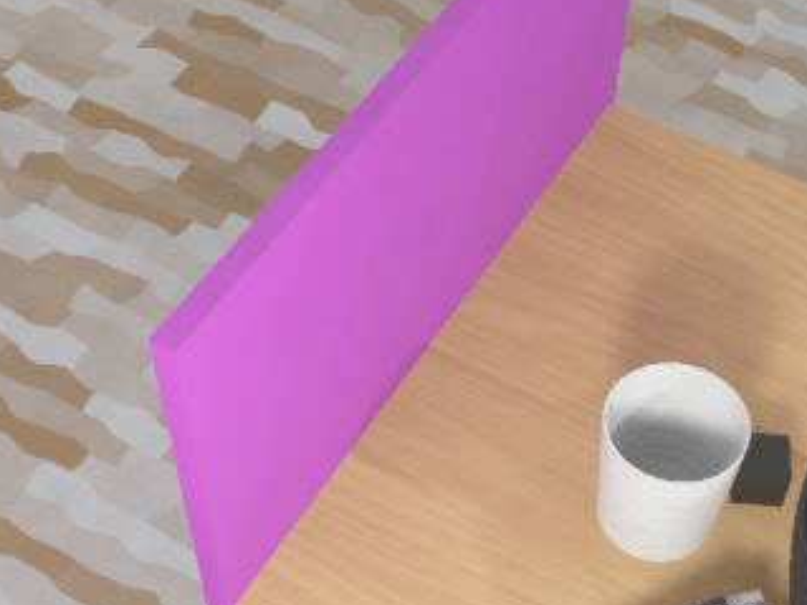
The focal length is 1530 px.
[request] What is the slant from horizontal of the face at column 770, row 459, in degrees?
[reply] 0 degrees
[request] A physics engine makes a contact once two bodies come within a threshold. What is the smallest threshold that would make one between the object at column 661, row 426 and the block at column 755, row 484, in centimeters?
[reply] 1.1 centimetres
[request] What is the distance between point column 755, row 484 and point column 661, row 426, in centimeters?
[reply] 8.8 centimetres
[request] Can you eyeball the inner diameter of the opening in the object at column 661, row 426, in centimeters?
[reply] 10.8 centimetres
